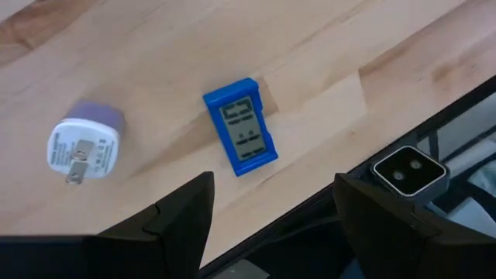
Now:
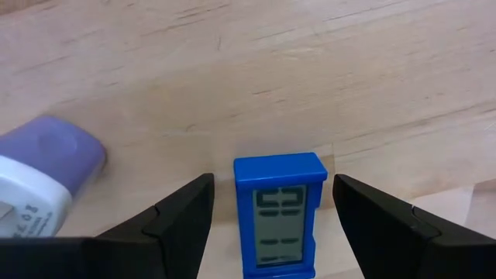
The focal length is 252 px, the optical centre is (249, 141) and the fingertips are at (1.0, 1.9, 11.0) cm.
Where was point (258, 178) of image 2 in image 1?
[219, 98]
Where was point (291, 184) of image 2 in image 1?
[240, 97]
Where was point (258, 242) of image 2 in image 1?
[235, 144]
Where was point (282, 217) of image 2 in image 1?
[243, 122]
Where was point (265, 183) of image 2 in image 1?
[224, 100]
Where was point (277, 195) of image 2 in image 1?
[234, 108]
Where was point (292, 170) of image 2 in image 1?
[238, 88]
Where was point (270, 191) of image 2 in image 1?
[229, 106]
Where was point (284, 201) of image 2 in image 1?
[240, 111]
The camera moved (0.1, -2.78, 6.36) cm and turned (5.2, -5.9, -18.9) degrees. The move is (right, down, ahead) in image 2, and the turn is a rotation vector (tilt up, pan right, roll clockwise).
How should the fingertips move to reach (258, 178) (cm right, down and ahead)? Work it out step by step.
Match in image 1: (219, 98)
Lens distortion: small
Without the rotation = (219, 98) rotated by (-5.2, 5.9, 18.9) degrees = (256, 118)
Parallax in y = 118 − 178 = -60 px
Pixels from centre = 118 − 141 = -23 px
Depth = (focal length × move down − pixels from centre × move ahead) ÷ parallax = (252 × (-2.78) − (-23) × 6.36) ÷ (-60) = (-700.56 − (-146.28)) ÷ (-60) = -554.28 ÷ (-60) = 9.2 cm
Right of the camera = (x − centre x) × depth ÷ focal length = (258 − 249) × 9.2 ÷ 252 = 0.3 cm
Down from the camera = (y − centre y) × depth ÷ focal length = (178 − 141) × 9.2 ÷ 252 = 1.4 cm
Offset = (right, down, depth) − fingertips = (0.3, 1.4, 9.2) − (1.0, 1.9, 11.0) = (-0.7, -0.5, -1.8) cm
Between the fingers? maybe
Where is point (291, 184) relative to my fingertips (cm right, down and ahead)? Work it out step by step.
Match in image 1: (240, 97)
Lens distortion: small
Without the rotation = (240, 97) rotated by (-5.2, 5.9, 18.9) degrees = (276, 123)
Parallax in y = 123 − 184 = -61 px
Pixels from centre = 123 − 141 = -18 px
Depth = (focal length × move down − pixels from centre × move ahead) ÷ parallax = (252 × (-2.78) − (-18) × 6.36) ÷ (-61) = (-700.56 − (-114.48)) ÷ (-61) = -586.08 ÷ (-61) = 9.6 cm
Right of the camera = (x − centre x) × depth ÷ focal length = (291 − 249) × 9.6 ÷ 252 = 1.6 cm
Down from the camera = (y − centre y) × depth ÷ focal length = (184 − 141) × 9.6 ÷ 252 = 1.6 cm
Offset = (right, down, depth) − fingertips = (1.6, 1.6, 9.6) − (1.0, 1.9, 11.0) = (0.6, -0.3, -1.4) cm
Between the fingers? yes
